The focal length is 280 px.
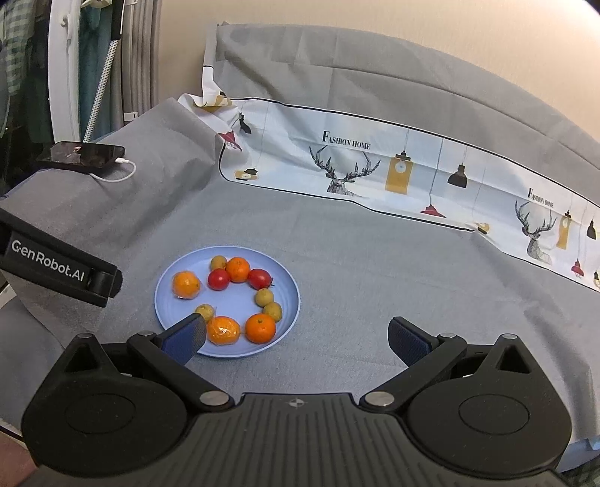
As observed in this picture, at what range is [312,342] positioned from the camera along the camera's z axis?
34.8cm

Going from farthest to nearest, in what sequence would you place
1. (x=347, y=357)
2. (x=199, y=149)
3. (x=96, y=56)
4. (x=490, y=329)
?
(x=96, y=56)
(x=199, y=149)
(x=490, y=329)
(x=347, y=357)

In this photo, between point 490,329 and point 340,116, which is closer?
point 490,329

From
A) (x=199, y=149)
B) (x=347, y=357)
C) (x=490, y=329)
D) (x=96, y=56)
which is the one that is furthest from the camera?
(x=96, y=56)

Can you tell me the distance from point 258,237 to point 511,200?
2.259 feet

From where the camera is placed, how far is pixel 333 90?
622 millimetres

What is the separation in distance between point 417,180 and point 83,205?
72.9cm

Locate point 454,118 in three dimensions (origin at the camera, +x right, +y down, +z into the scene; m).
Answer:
(0.401, -0.340, 0.578)

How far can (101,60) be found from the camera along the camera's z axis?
0.57 meters

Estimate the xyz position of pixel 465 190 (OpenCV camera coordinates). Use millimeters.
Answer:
(453, -165, 647)

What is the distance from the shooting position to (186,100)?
1.768 feet

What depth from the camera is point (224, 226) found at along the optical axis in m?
0.51

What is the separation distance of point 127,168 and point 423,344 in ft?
1.41

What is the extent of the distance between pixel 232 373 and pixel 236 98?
0.67 meters

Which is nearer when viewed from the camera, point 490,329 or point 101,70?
point 490,329

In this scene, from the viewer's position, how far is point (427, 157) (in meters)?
0.65

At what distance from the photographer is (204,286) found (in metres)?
0.39

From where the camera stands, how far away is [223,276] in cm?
38.3

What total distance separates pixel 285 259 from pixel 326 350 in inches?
7.03

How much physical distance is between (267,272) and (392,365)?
21.7cm

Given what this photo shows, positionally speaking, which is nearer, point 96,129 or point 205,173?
point 205,173

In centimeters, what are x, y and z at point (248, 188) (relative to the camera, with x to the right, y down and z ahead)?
(-11.7, -14.8, 63.9)

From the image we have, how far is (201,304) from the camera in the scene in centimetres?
33.9
